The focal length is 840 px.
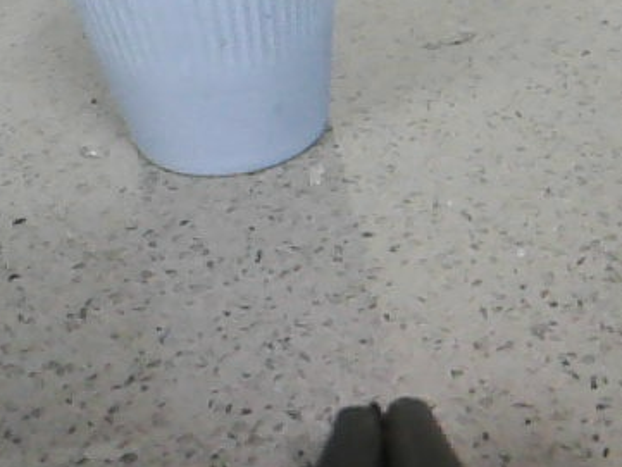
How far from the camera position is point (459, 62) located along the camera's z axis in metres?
0.271

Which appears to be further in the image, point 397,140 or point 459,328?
point 397,140

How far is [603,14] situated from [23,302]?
21.1 cm

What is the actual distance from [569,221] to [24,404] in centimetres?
12.6

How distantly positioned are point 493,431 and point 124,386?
73 millimetres

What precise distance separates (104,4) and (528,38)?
0.472 ft

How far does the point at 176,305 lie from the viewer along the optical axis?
0.191 m

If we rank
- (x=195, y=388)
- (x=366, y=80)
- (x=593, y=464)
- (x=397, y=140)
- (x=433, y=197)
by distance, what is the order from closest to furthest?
(x=593, y=464), (x=195, y=388), (x=433, y=197), (x=397, y=140), (x=366, y=80)

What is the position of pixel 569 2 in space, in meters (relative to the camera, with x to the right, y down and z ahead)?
(0.094, -0.084, 0.300)

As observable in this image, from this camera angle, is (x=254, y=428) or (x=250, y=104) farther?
(x=250, y=104)

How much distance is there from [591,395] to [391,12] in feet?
0.618

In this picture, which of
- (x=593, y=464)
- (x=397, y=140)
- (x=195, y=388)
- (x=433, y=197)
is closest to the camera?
(x=593, y=464)

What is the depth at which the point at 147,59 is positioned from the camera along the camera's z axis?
0.685 feet

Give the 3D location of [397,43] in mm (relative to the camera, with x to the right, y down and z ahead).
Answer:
(29, -64, 285)

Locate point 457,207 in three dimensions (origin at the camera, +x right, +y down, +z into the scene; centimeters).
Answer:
(3.7, -0.6, 20.9)

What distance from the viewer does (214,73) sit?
208 mm

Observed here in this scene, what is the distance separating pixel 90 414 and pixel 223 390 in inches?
0.99

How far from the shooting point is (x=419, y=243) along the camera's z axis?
0.198m

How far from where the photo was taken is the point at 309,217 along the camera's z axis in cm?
21.2

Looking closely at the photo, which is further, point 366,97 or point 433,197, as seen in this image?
point 366,97

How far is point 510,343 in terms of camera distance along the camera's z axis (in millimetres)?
169

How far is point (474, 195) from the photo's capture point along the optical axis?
212mm

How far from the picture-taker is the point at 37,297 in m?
0.198
